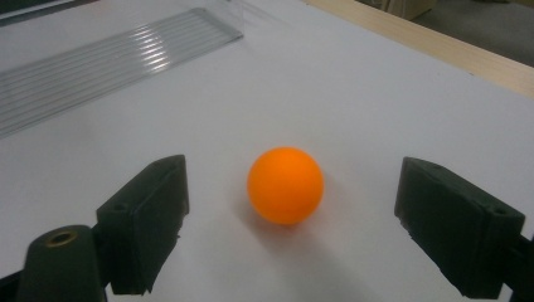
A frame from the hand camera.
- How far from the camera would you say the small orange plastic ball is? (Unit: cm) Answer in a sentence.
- In camera coordinates, the small orange plastic ball has a depth of 13.3 centimetres.
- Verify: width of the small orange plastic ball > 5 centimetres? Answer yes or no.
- no
